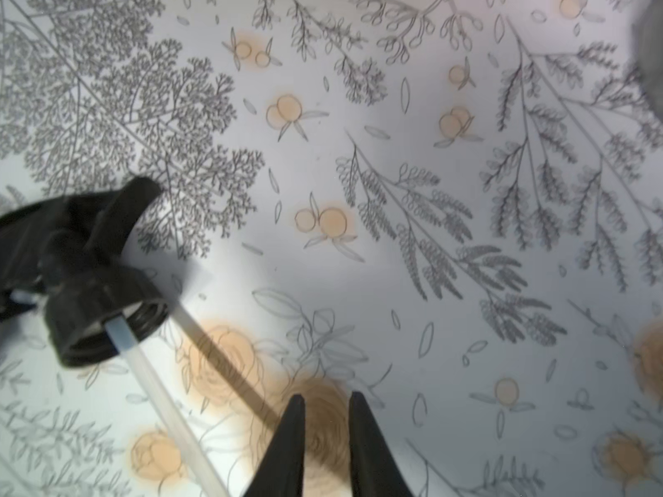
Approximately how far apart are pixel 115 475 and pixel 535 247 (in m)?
0.177

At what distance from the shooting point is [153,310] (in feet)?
0.329

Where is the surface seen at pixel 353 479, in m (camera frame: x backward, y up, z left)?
(-0.061, -0.047, -0.005)

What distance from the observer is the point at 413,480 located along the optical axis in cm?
10.2

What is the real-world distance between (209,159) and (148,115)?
0.099 ft

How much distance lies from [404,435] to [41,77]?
0.195 m

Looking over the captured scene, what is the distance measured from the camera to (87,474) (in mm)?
100

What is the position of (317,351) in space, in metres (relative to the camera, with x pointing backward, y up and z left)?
(-0.105, -0.036, 0.005)

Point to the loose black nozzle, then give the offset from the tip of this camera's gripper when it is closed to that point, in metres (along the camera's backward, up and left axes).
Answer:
[65, 274], offset (0.010, 0.044, 0.082)

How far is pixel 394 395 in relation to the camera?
0.342 feet

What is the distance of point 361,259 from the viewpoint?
108 mm

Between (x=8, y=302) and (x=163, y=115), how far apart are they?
0.267 feet

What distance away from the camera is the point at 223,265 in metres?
0.106

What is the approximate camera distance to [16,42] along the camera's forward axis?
11.1 cm

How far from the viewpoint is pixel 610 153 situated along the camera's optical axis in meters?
0.112
